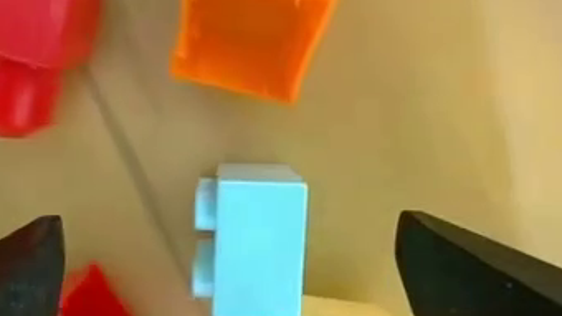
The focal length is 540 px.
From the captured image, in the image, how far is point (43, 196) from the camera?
0.141m

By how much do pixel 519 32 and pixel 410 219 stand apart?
0.074 metres

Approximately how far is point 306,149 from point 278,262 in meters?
0.044

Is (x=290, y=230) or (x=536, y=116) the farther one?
(x=536, y=116)

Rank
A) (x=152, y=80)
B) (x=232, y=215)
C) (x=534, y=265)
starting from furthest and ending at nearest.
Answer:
(x=152, y=80) > (x=232, y=215) > (x=534, y=265)

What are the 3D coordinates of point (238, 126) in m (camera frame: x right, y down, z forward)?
(-0.012, -0.009, 0.147)

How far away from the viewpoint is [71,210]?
0.143 meters

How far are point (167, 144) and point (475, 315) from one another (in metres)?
0.087

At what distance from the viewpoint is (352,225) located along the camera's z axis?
0.503ft

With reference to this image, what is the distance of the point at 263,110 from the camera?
0.147m

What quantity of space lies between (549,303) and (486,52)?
93 millimetres

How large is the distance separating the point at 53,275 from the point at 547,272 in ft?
0.261

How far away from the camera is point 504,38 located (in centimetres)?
15.4

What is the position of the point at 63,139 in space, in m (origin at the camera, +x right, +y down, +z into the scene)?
(-0.059, -0.005, 0.141)

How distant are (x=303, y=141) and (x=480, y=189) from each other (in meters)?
0.050

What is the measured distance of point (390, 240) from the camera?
6.11 inches

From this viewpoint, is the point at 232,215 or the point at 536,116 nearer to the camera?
the point at 232,215

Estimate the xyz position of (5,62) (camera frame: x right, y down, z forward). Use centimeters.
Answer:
(-6.0, -2.1, 10.9)

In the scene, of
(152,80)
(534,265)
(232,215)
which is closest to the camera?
(534,265)

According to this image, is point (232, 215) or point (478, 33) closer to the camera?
point (232, 215)

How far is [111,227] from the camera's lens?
14.5 cm

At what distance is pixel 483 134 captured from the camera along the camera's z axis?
156 mm

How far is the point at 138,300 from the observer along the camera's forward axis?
0.482ft
